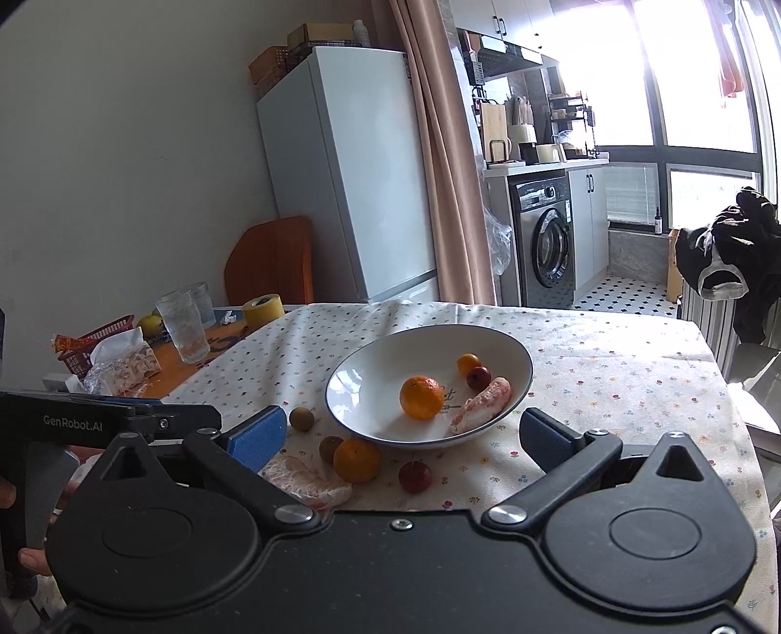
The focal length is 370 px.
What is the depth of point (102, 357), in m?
0.49
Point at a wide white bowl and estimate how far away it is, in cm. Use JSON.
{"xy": [361, 395], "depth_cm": 37.9}
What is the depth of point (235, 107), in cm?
121.0
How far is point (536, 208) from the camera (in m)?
1.69
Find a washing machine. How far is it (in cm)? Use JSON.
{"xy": [541, 203], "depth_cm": 170.6}
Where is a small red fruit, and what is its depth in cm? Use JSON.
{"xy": [416, 476], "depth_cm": 26.2}
